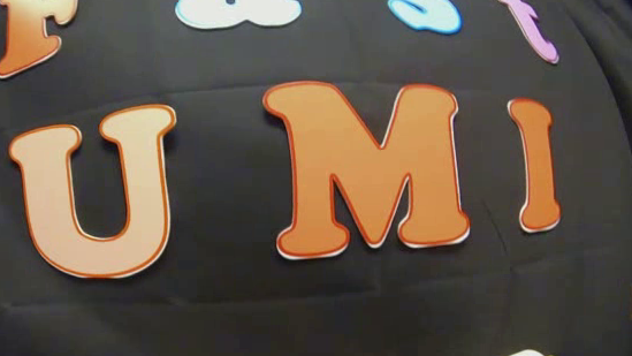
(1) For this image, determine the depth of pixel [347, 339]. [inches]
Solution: Maybe 25.3 in.
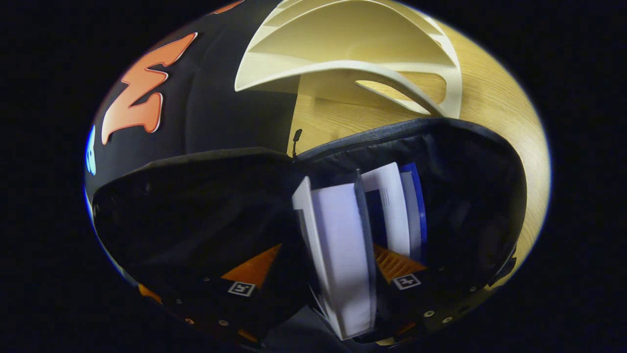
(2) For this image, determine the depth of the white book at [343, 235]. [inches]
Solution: Maybe 3.3 in.
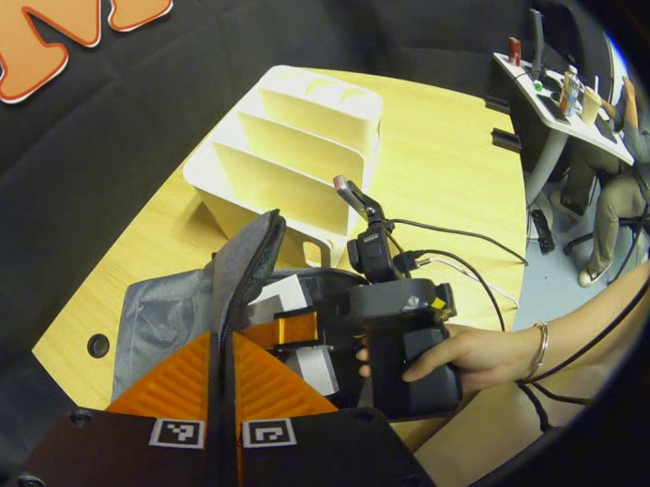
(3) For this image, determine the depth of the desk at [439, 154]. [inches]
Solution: Maybe 25.9 in.
